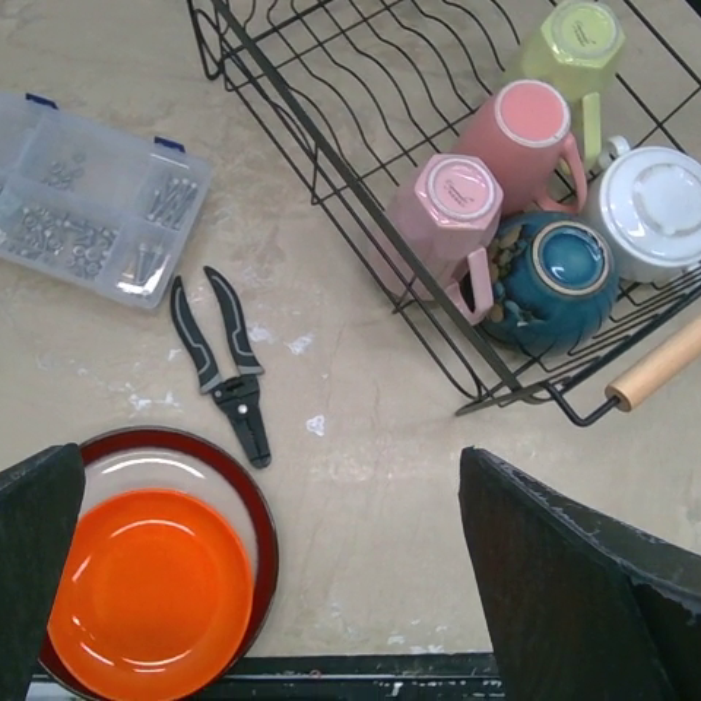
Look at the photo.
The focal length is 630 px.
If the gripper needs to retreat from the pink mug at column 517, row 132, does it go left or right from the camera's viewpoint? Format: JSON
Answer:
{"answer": "left"}
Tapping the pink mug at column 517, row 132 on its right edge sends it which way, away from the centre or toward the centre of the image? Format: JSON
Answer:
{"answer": "toward the centre"}
